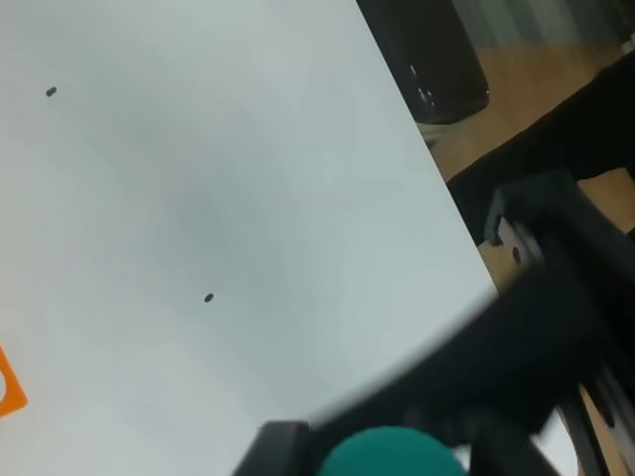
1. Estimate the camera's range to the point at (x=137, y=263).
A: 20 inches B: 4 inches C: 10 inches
A
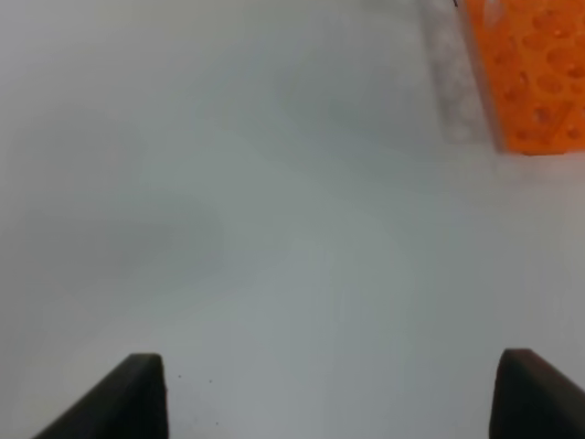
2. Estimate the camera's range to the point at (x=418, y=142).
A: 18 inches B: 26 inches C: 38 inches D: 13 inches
A
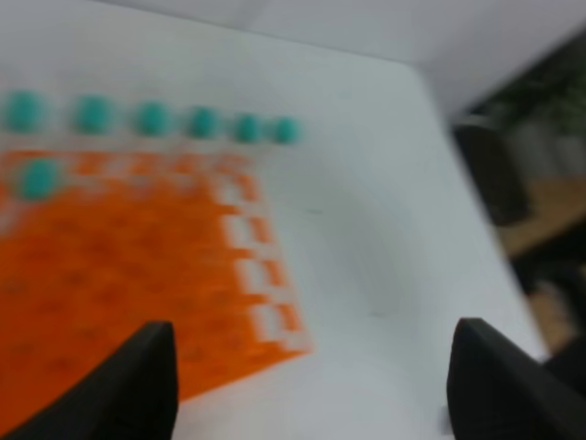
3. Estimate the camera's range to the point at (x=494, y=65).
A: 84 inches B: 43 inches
B
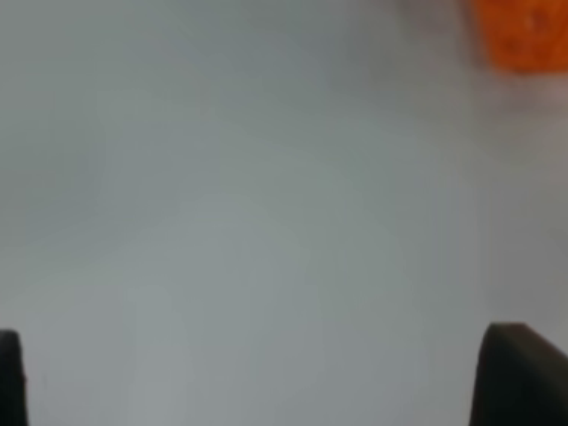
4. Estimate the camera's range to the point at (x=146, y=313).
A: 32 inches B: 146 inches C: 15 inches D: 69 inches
C
